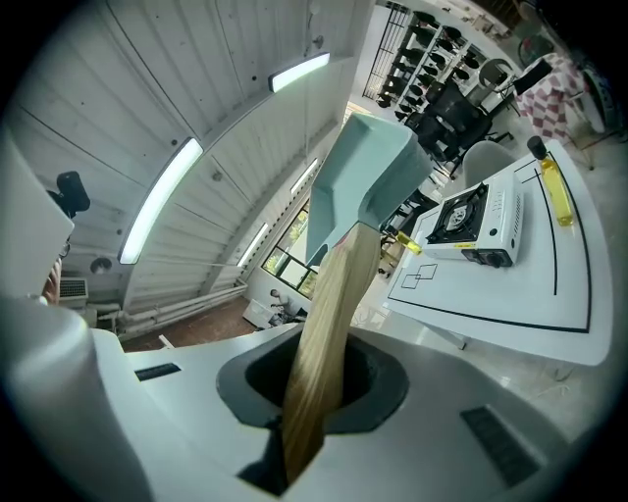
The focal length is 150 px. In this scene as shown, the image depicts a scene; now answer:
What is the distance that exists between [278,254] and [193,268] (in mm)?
2661

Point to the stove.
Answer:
(476, 225)

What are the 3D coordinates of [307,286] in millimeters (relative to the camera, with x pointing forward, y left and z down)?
(4787, 243, 1166)

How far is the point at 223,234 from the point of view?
2666mm

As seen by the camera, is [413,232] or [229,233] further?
[229,233]

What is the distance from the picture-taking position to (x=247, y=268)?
453.7cm

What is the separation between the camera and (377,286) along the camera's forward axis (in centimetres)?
243.8

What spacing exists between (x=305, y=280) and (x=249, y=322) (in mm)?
2100

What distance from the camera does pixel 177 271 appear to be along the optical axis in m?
1.899

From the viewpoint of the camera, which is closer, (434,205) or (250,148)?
(434,205)

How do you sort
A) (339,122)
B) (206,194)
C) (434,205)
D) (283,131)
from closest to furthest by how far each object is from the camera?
(434,205)
(206,194)
(283,131)
(339,122)

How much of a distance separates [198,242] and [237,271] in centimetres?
226.2

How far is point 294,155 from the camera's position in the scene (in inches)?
128.17

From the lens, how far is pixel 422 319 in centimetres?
41.2

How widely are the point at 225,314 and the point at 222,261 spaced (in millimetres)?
1326

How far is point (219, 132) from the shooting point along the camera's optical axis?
115.2cm

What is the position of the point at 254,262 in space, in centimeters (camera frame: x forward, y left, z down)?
(457.5, 193.6, 35.5)

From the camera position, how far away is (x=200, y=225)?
1.959 metres
